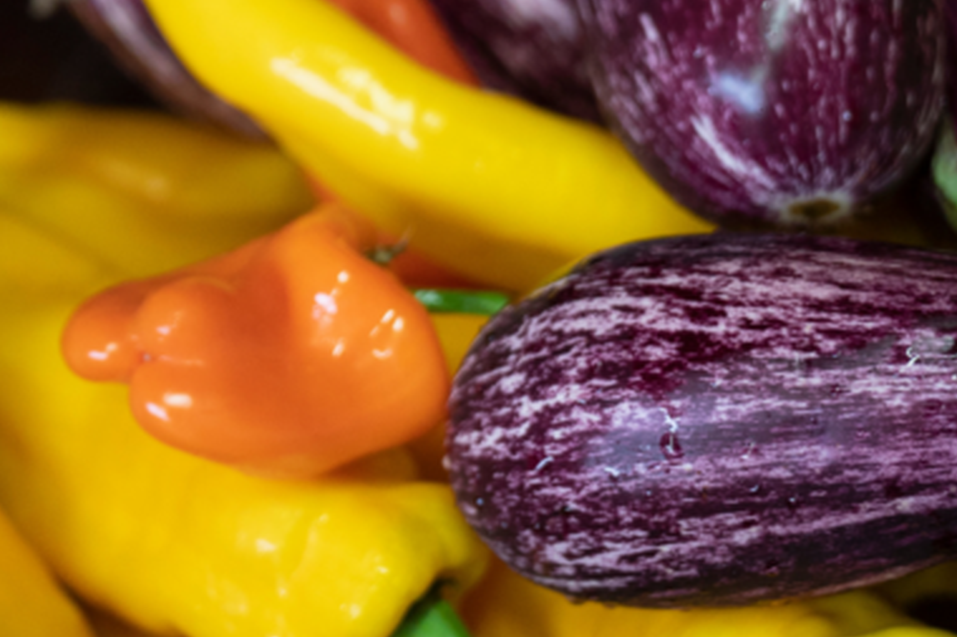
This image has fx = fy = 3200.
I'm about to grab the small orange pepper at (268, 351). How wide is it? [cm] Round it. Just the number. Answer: 4
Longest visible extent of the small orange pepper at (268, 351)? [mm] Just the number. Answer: 58
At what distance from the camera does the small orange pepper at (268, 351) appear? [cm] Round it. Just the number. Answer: 49
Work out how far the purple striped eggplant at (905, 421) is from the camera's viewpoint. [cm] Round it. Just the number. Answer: 45
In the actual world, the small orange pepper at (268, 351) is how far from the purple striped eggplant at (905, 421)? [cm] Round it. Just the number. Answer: 10
